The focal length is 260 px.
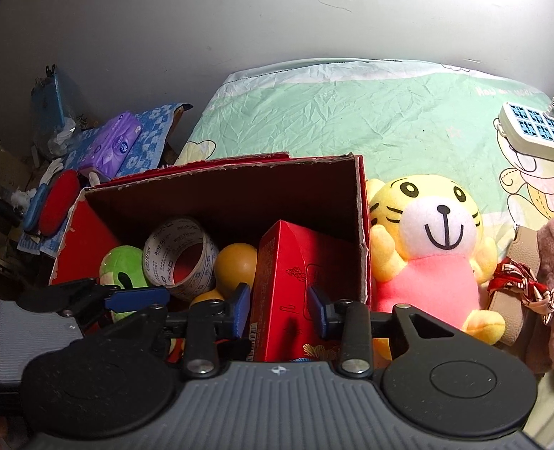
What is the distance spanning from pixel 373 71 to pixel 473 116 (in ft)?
0.626

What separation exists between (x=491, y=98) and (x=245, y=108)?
44.5 cm

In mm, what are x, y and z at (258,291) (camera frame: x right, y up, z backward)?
(-14, -51, -202)

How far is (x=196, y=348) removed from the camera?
2.49 inches

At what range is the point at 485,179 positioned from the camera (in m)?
0.257

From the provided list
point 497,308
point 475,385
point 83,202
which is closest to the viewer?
point 475,385

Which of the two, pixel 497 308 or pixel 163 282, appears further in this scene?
pixel 163 282

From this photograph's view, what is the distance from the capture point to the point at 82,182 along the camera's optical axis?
469 millimetres

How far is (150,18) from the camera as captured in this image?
39.0cm

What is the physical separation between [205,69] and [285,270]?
525 millimetres

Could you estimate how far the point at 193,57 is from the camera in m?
0.480

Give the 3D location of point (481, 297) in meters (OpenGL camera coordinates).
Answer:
(0.199, -0.071, -0.194)

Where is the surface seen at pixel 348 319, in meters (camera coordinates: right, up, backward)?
(0.024, -0.031, -0.082)

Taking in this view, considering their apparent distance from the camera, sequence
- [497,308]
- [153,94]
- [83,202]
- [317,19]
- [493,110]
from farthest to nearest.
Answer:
1. [153,94]
2. [317,19]
3. [493,110]
4. [83,202]
5. [497,308]

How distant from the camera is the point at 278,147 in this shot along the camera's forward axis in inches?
14.21

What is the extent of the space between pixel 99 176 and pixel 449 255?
1.808 feet

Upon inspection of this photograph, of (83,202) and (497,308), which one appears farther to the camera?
(83,202)

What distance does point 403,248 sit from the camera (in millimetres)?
187

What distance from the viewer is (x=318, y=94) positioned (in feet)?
1.304

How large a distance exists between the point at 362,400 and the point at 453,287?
6.56 inches

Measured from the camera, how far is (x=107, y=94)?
1.935 ft

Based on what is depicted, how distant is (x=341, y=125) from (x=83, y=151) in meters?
0.689

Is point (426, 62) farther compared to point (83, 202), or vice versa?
point (426, 62)
